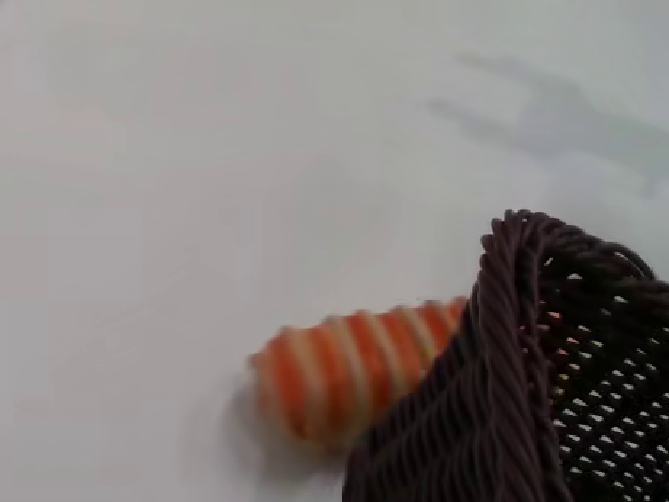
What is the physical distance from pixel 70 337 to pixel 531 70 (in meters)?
0.392

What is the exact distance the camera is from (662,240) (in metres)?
0.567

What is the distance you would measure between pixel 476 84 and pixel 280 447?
0.329 metres

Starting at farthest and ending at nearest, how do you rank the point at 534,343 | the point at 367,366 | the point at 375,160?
1. the point at 375,160
2. the point at 367,366
3. the point at 534,343

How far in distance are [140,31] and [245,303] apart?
280 millimetres

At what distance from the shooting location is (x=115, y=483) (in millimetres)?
446

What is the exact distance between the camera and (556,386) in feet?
1.345

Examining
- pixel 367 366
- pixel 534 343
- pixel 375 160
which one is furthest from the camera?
pixel 375 160

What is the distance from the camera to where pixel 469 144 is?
2.035 feet

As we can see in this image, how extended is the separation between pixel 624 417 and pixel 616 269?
3.13 inches

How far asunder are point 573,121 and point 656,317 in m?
0.285

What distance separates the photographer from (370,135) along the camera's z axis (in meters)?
0.624

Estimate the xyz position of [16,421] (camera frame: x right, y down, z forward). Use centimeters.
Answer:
(-16.9, 9.1, 46.7)

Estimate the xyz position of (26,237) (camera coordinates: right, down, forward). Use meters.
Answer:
(-0.192, -0.009, 0.552)

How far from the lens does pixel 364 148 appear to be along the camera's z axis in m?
0.615

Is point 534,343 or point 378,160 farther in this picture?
point 378,160

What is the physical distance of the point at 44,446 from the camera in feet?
1.502

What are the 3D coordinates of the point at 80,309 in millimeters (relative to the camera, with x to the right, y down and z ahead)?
(-149, 35, 517)

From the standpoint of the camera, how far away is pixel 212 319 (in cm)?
51.6

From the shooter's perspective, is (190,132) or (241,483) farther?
(190,132)

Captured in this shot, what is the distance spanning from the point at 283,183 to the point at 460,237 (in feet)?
0.402

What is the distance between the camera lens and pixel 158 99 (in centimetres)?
64.1
